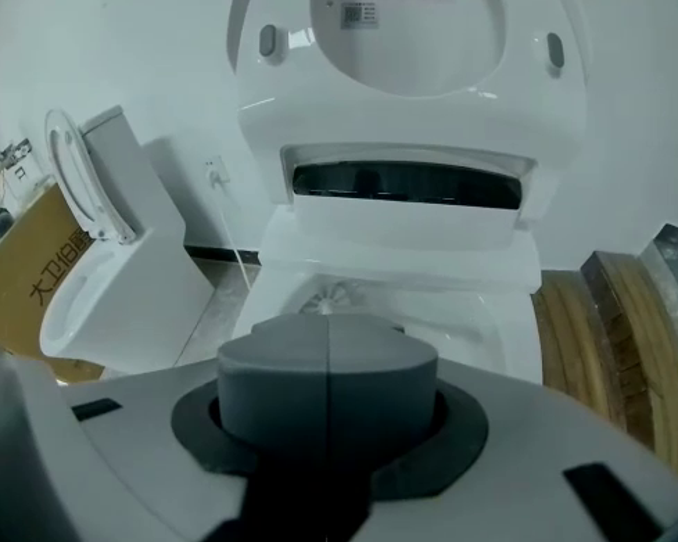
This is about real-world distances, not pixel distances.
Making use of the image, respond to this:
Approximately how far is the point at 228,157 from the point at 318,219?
412 mm

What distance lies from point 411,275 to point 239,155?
20.16 inches

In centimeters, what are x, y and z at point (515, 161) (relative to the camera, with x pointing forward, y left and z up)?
(18.1, -20.6, 12.0)

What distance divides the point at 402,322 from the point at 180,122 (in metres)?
0.734

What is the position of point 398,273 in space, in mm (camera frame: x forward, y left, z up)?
(265, -76, -4)

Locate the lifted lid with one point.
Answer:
(409, 54)

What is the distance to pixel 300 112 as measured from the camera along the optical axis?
183 mm

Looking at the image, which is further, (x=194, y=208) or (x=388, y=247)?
(x=194, y=208)

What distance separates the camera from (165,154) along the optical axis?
18.92 inches

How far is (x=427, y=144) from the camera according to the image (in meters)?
0.190

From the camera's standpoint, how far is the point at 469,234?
236 millimetres

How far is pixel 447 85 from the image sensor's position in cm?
18.8

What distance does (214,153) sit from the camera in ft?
1.533

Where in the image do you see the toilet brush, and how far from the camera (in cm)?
(330, 297), 38.6 cm

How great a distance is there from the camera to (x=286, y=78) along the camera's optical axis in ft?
0.525

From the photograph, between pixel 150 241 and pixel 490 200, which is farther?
pixel 150 241

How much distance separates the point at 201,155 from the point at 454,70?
0.627 metres

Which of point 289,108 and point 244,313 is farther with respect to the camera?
point 244,313

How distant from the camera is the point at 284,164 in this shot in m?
0.245
